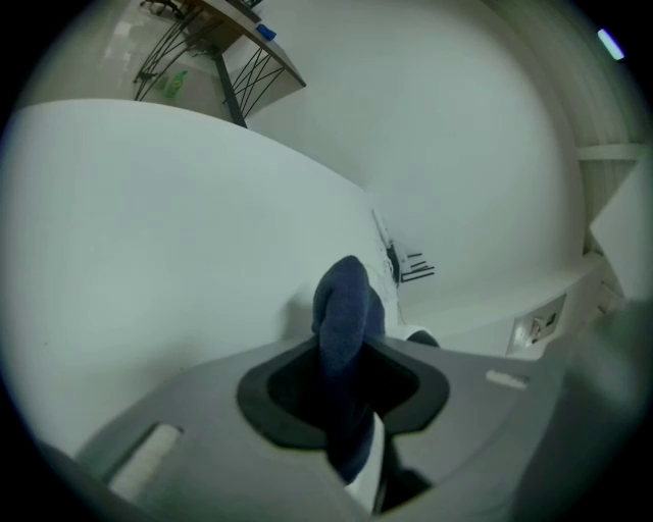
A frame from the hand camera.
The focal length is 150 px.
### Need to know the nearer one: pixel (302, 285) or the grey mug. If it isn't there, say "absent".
absent

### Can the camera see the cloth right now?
yes

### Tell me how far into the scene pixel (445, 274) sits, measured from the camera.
950 mm

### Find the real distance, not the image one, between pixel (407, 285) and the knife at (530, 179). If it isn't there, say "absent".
absent

